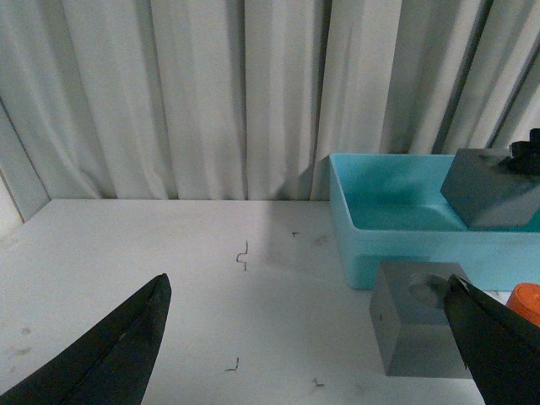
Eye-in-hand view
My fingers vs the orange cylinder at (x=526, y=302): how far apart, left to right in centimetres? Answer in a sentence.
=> The off-center distance of the orange cylinder at (x=526, y=302) from the gripper centerline is 24.3 centimetres to the right.
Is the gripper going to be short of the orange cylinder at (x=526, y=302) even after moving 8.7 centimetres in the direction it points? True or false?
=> True
